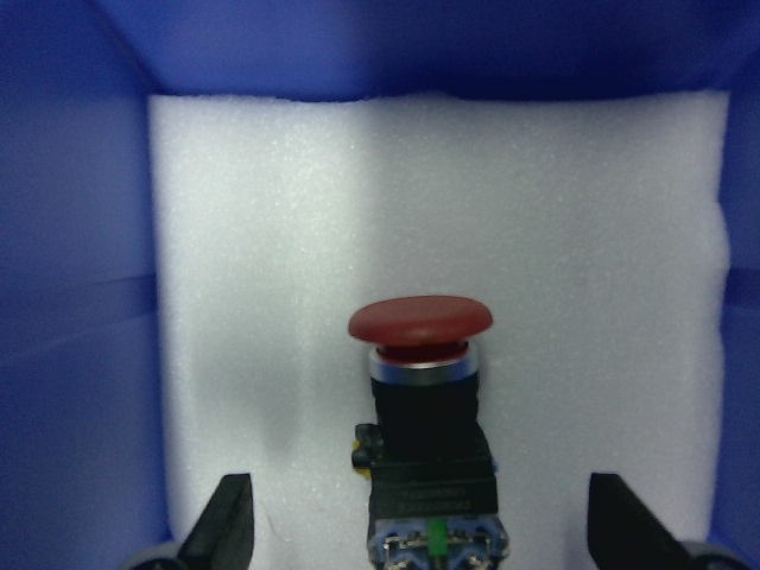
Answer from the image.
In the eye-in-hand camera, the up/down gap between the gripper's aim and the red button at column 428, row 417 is twenty-six millimetres up.
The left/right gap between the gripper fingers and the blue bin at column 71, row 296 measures eighty-eight millimetres to the left.
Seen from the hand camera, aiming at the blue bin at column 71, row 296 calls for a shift up.
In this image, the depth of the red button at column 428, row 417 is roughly one hundred forty-two millimetres.
